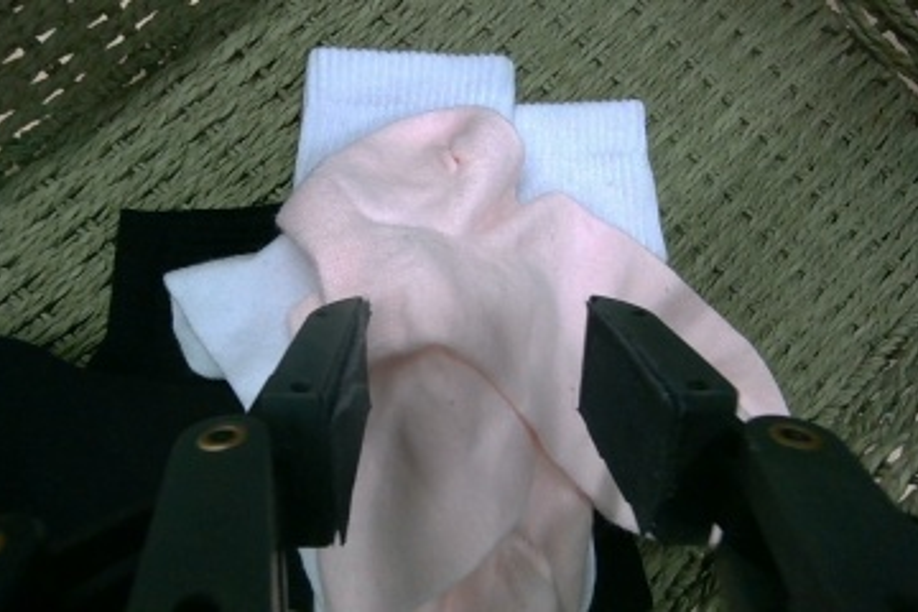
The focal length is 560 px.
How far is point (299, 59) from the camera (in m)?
0.193
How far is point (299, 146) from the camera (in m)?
0.182
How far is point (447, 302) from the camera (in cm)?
11.3
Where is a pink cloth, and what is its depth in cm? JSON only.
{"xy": [478, 269], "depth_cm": 12.9}
